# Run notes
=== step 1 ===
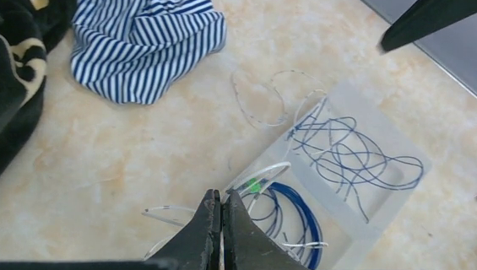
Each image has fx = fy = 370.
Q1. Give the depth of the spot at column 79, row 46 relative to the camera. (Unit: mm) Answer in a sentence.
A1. From the viewpoint of this photo, the spot at column 79, row 46 is 480 millimetres away.

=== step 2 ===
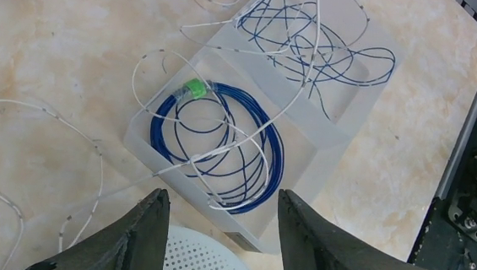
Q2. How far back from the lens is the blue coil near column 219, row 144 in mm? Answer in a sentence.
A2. The blue coil near column 219, row 144 has a depth from the camera of 373 millimetres.

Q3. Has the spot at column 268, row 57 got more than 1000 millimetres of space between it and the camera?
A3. No

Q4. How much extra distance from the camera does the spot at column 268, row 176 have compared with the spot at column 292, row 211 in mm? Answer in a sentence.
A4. In this image, the spot at column 268, row 176 is behind the spot at column 292, row 211 by roughly 270 millimetres.

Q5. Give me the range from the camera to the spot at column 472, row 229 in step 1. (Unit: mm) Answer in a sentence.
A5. The range from the camera to the spot at column 472, row 229 in step 1 is 549 millimetres.

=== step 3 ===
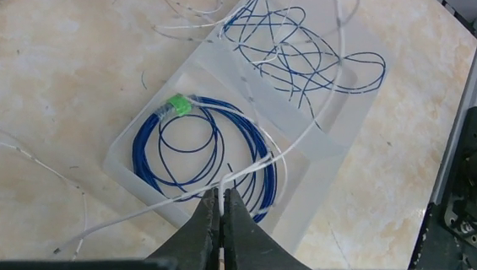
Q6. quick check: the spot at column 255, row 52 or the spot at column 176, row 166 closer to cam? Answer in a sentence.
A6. Out of the spot at column 255, row 52 and the spot at column 176, row 166, closest to the camera is the spot at column 176, row 166.

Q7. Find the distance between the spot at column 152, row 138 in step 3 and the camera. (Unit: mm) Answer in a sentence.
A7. The spot at column 152, row 138 in step 3 sits 329 millimetres from the camera.

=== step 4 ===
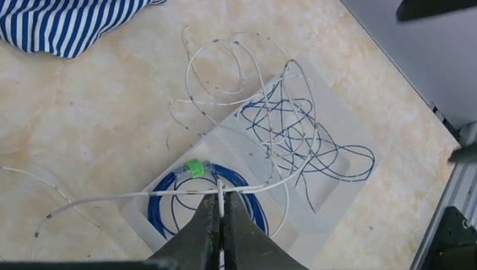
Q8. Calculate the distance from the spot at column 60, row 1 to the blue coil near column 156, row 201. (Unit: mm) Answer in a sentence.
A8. The direct distance between the spot at column 60, row 1 and the blue coil near column 156, row 201 works out to 225 millimetres.

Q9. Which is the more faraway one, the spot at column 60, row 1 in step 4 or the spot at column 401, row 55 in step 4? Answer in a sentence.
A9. When the spot at column 60, row 1 in step 4 and the spot at column 401, row 55 in step 4 are compared by camera distance, the farther is the spot at column 401, row 55 in step 4.

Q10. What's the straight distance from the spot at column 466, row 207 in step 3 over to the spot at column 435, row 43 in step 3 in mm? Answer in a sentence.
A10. Going straight from the spot at column 466, row 207 in step 3 to the spot at column 435, row 43 in step 3 covers 245 millimetres.

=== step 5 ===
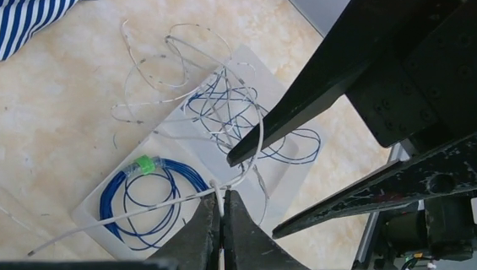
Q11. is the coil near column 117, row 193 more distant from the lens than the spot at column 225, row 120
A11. No

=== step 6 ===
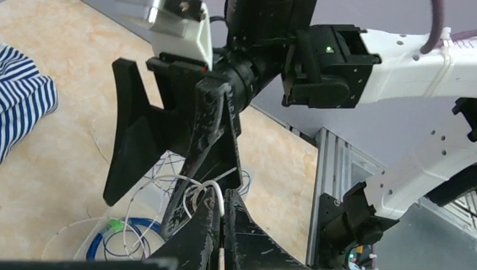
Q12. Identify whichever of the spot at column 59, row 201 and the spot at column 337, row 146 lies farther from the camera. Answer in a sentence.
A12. Comparing the spot at column 337, row 146 and the spot at column 59, row 201, the more distant object is the spot at column 337, row 146.

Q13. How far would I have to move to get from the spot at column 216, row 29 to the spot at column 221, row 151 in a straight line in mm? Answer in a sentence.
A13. Measured point to point, the spot at column 216, row 29 and the spot at column 221, row 151 are 588 millimetres apart.

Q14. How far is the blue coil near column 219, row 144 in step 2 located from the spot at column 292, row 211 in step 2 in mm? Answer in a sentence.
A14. The distance separating the blue coil near column 219, row 144 in step 2 and the spot at column 292, row 211 in step 2 is roughly 259 millimetres.

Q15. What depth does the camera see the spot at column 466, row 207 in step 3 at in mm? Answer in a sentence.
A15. The spot at column 466, row 207 in step 3 lies at roughly 465 millimetres from the camera.

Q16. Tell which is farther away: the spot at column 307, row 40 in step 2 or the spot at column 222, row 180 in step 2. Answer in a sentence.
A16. Comparing the spot at column 307, row 40 in step 2 with the spot at column 222, row 180 in step 2, the object at greater depth is the spot at column 307, row 40 in step 2.

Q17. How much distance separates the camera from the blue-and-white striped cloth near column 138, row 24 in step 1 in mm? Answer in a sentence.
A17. From the lens, the blue-and-white striped cloth near column 138, row 24 in step 1 is about 490 millimetres away.

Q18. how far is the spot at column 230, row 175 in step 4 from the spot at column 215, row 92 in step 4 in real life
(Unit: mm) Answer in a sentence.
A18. The estimated distance from the spot at column 230, row 175 in step 4 to the spot at column 215, row 92 in step 4 is 109 millimetres.

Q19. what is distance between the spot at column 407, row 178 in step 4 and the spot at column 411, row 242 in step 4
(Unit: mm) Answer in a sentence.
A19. The spot at column 407, row 178 in step 4 and the spot at column 411, row 242 in step 4 are 99 millimetres apart.

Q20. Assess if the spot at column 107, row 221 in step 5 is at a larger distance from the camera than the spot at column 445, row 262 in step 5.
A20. No

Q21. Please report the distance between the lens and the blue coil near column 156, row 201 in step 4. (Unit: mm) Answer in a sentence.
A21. The scene depth at the blue coil near column 156, row 201 in step 4 is 365 millimetres.

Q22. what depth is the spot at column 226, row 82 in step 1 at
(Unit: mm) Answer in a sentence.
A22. Along the camera's viewing axis, the spot at column 226, row 82 in step 1 is 543 millimetres out.

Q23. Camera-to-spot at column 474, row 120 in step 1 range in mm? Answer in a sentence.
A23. Along the camera's viewing axis, the spot at column 474, row 120 in step 1 is 638 millimetres out.

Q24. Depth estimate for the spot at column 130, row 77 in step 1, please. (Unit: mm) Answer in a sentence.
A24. Looking through the camera, the spot at column 130, row 77 in step 1 is about 469 millimetres away.

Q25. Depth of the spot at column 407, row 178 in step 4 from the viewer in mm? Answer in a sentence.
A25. From the lens, the spot at column 407, row 178 in step 4 is about 577 millimetres away.

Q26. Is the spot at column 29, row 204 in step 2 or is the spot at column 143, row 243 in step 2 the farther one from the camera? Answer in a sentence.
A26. Comparing how far the spot at column 29, row 204 in step 2 and the spot at column 143, row 243 in step 2 are from the camera, the farther is the spot at column 29, row 204 in step 2.

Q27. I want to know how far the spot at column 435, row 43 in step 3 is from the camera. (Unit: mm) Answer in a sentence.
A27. Seen from the camera, the spot at column 435, row 43 in step 3 lies at a depth of 557 millimetres.

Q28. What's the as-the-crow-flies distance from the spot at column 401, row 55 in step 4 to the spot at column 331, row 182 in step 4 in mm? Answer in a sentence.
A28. The real-world distance between the spot at column 401, row 55 in step 4 and the spot at column 331, row 182 in step 4 is approximately 367 millimetres.

